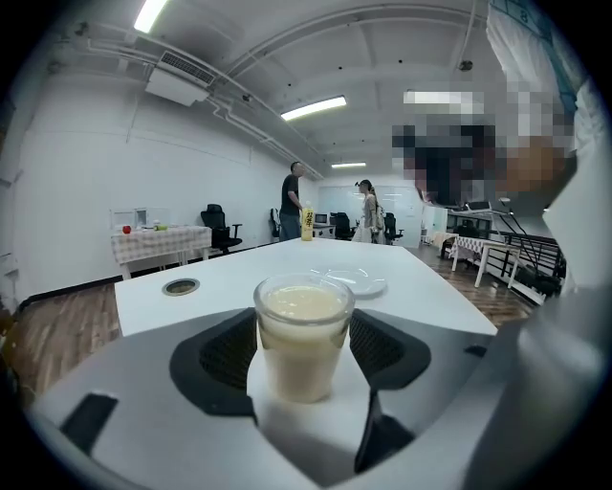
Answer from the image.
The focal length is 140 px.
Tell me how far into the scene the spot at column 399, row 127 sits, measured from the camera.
Approximately 2.97 metres.
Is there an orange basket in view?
No.
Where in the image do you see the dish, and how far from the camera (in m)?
column 351, row 280, 0.29 metres
